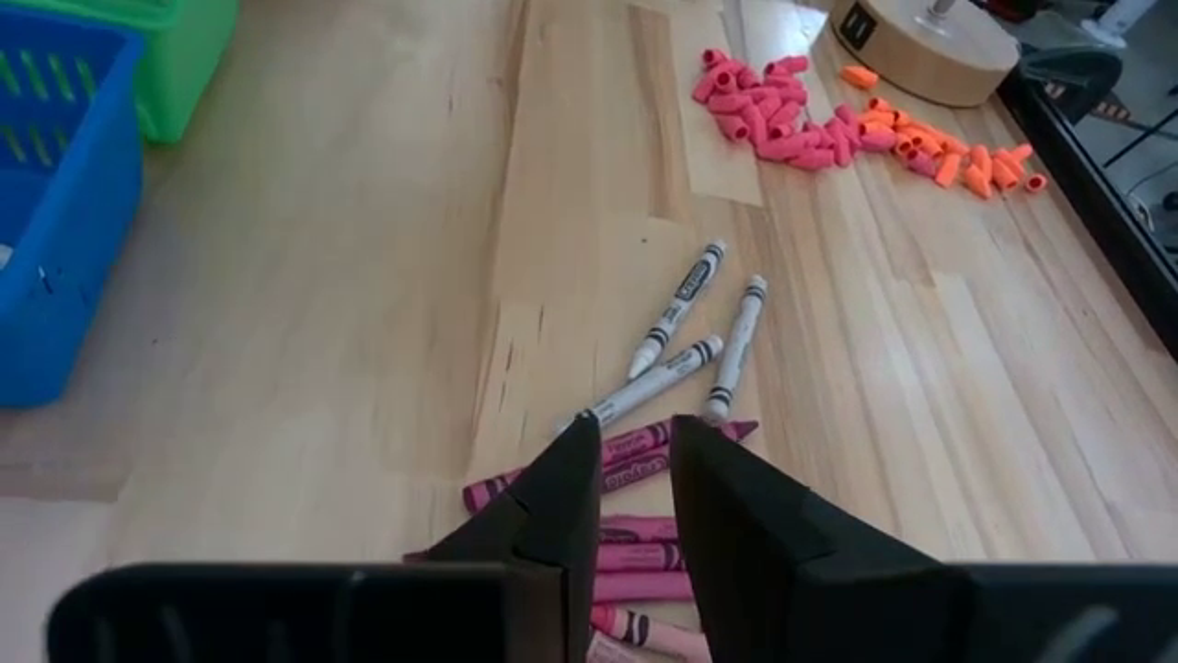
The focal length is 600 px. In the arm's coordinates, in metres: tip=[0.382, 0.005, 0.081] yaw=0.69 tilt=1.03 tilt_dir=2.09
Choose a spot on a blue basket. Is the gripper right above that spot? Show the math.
Blue basket: at (70, 153)
Where the gripper would land: (539, 574)
Offset right in the image ≈ -0.138 m
Offset up in the image ≈ 0.075 m
Image right, in the arm's axes = (cos(yaw), sin(yaw)) = (cos(0.69), sin(0.69)) = (0.771, 0.637)
Image up, in the arm's axes = (-sin(yaw), cos(yaw)) = (-0.637, 0.771)
Move = offset right · image right + offset up · image up = -0.138 · (0.771, 0.637) + 0.075 · (-0.637, 0.771) = (-0.154, -0.030) m
New position = tip + move = (0.382, 0.005) + (-0.154, -0.030) = (0.228, -0.025) m
Length of the move = √((-0.154)² + (-0.030)²) = 0.157 m
Lined up (within 0.02 m)? 0.157 ≥ 0.02, so no
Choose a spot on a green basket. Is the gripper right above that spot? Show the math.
Green basket: at (190, 54)
Where the gripper would land: (539, 574)
Offset right in the image ≈ -0.147 m
Offset up in the image ≈ 0.159 m
Image right, in the arm's axes = (cos(yaw), sin(yaw)) = (cos(0.69), sin(0.69)) = (0.771, 0.637)
Image up, in the arm's axes = (-sin(yaw), cos(yaw)) = (-0.637, 0.771)
Move = offset right · image right + offset up · image up = -0.147 · (0.771, 0.637) + 0.159 · (-0.637, 0.771) = (-0.215, 0.029) m
New position = tip + move = (0.382, 0.005) + (-0.215, 0.029) = (0.167, 0.034) m
Length of the move = √((-0.215)² + 0.029²) = 0.217 m
Lined up (within 0.02 m)? 0.217 ≥ 0.02, so no
